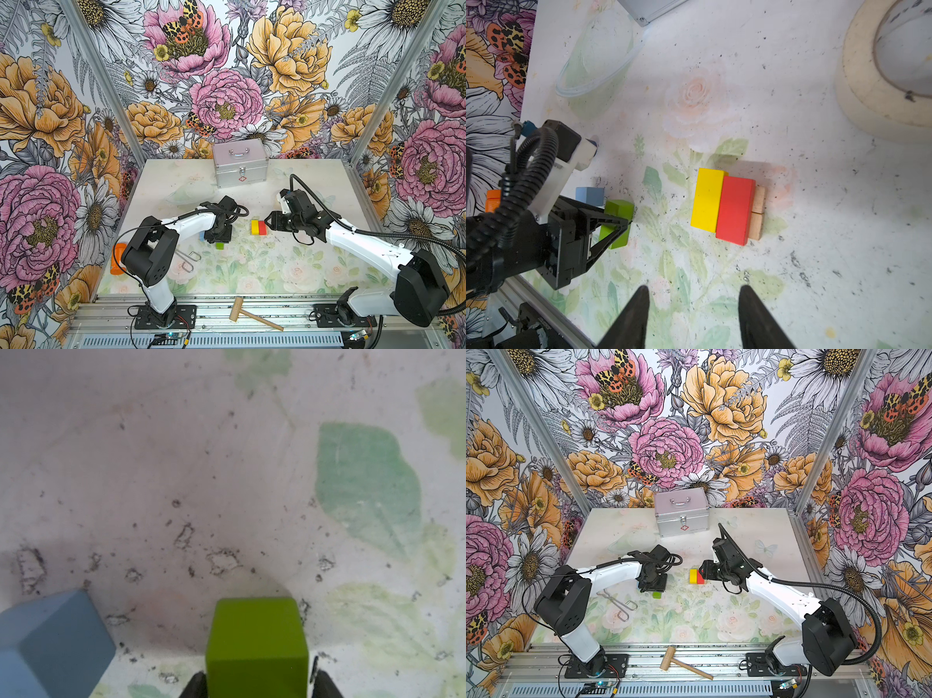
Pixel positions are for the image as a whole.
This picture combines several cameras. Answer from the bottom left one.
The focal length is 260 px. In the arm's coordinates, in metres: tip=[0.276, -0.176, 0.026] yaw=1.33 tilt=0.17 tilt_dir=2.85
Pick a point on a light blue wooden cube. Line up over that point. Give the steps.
Light blue wooden cube: pixel (17, 666)
Spot straight below the gripper: (259, 692)
Gap right in the picture: about -0.068 m
Gap up in the picture: about 0.024 m
Picture right, in the arm's axes = (cos(yaw), sin(yaw)) = (cos(1.33), sin(1.33)) = (0.238, 0.971)
Picture up, in the arm's axes = (-sin(yaw), cos(yaw)) = (-0.971, 0.238)
Move = gap right * picture right + gap up * picture up = -0.068 * (0.238, 0.971) + 0.024 * (-0.971, 0.238) = (-0.039, -0.060) m
New position = tip + move = (0.276, -0.176) + (-0.039, -0.060) = (0.237, -0.236) m
Length of the move = sqrt((-0.039)^2 + (-0.060)^2) = 0.072 m
Lined up before the move (within 0.02 m)? 0.072 >= 0.02, so no
